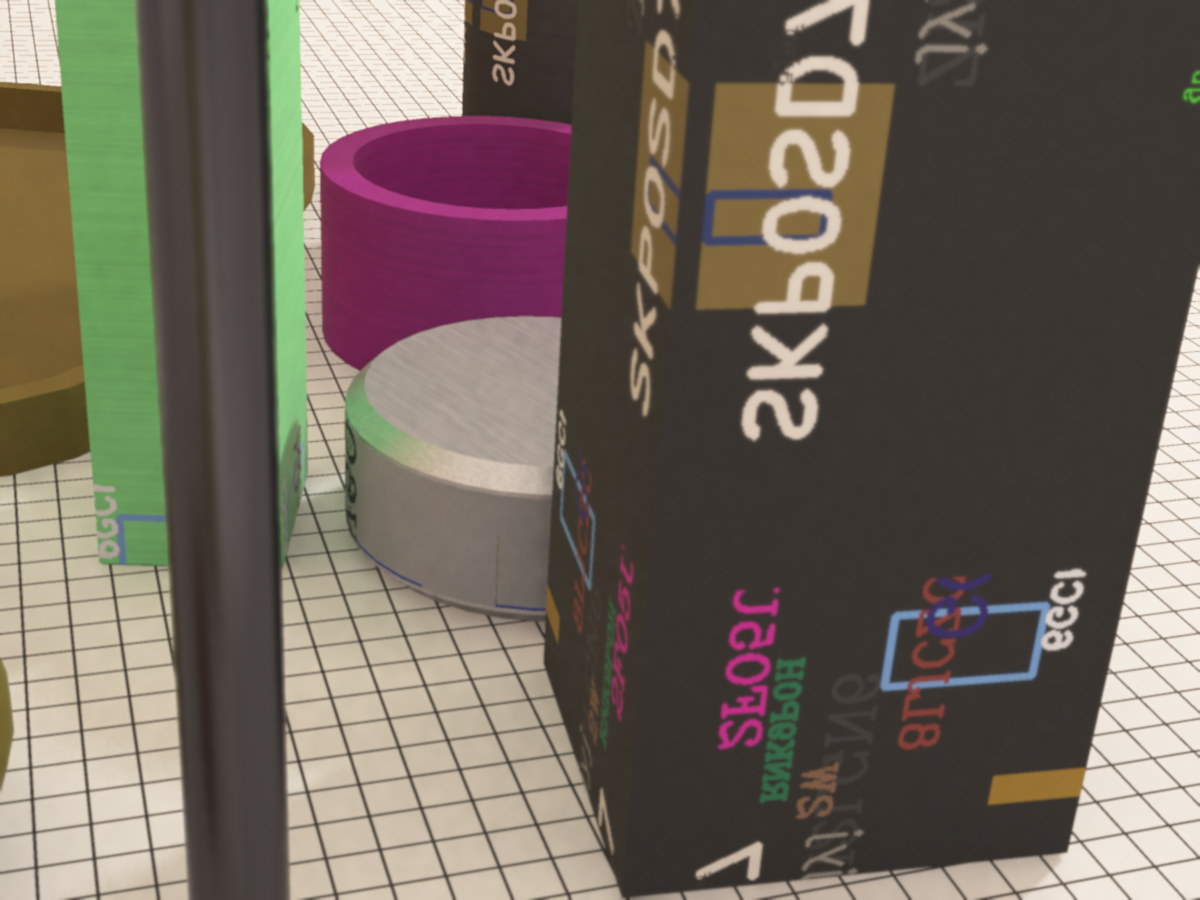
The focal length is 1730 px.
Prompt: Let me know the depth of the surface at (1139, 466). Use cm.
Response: Roughly 25.8 centimetres from the viewpoint.

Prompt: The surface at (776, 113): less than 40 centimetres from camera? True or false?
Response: true

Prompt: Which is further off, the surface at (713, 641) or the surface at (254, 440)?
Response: The surface at (713, 641) is more distant.

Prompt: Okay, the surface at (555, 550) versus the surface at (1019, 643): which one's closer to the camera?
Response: The surface at (1019, 643) is nearer.

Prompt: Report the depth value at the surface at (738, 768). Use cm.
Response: 26.8 centimetres or so.

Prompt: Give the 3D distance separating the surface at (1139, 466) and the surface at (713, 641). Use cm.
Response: approx 6.9 centimetres

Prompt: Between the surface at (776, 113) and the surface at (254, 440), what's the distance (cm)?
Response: Looks like 8.6 centimetres.

